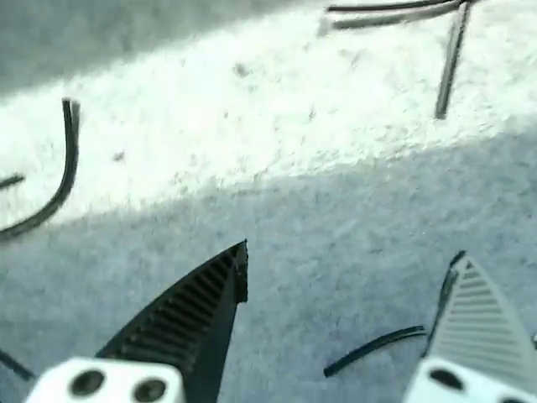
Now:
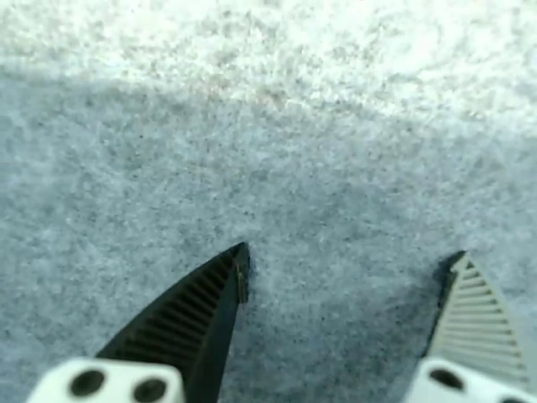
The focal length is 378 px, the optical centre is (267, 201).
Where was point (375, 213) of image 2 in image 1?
[279, 237]
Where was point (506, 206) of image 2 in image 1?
[341, 213]
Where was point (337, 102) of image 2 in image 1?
[238, 192]
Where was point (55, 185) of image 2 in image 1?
[127, 271]
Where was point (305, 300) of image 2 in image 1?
[266, 293]
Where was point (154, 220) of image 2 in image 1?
[176, 274]
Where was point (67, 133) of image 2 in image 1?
[126, 245]
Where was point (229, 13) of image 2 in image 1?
[178, 172]
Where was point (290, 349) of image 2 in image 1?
[270, 324]
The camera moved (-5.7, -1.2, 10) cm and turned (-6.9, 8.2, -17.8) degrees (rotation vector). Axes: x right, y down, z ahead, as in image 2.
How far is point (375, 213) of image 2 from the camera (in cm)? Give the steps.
Same point in image 1: (279, 237)
Lens distortion: small
Corrected for the turn = (279, 237) rotated by (6.9, -8.2, 17.8) degrees = (221, 186)
Parallax in x = 221 - 375 = -154 px
Pixels from centre = 221 - 267 = -46 px
Depth = (focal length × move right - pixels from centre × move ahead) / parallax = (378 × (-5.7) - (-46) × 10) / (-154) = (-2154.6 - (-460)) / (-154) = -1694.6 / (-154) = 11.0 cm
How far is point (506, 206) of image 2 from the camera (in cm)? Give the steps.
Same point in image 1: (341, 213)
Lens distortion: small
Corrected for the turn = (341, 213) rotated by (6.9, -8.2, 17.8) degrees = (287, 182)
Parallax in x = 287 - 506 = -219 px
Pixels from centre = 287 - 267 = 20 px
Depth = (focal length × move right - pixels from centre × move ahead) / parallax = (378 × (-5.7) - 20 × 10) / (-219) = (-2154.6 - 200) / (-219) = -2354.6 / (-219) = 10.8 cm
